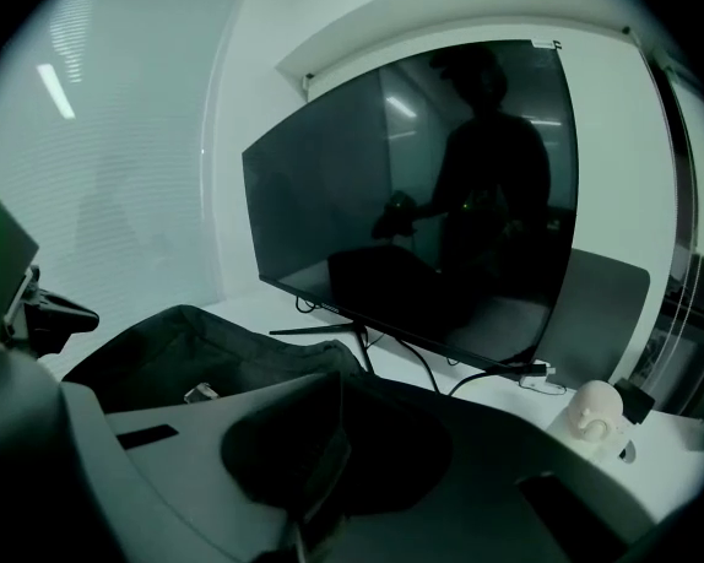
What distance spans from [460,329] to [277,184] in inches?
15.76

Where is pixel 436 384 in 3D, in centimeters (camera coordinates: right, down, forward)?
(14.7, 17.8, 28.3)

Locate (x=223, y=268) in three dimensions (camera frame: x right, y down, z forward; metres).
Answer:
(-0.478, -0.052, 0.606)

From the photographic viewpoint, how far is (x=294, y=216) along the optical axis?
332mm

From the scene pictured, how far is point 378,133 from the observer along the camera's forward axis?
188mm

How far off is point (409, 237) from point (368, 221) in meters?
0.060

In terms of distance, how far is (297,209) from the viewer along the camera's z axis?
1.052 ft

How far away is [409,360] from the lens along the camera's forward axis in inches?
13.85

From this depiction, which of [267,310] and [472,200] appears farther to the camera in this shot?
[267,310]

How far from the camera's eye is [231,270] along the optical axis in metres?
0.628

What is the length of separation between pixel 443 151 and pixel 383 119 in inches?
3.29

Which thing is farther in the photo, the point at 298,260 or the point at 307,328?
the point at 307,328

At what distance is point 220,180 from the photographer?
52.7 centimetres

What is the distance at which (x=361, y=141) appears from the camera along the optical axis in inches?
8.06

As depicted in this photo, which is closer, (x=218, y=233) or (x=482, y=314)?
(x=482, y=314)

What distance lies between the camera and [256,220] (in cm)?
43.2

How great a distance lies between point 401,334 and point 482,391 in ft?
0.631

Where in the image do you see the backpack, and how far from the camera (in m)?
[185, 342], 0.222 m
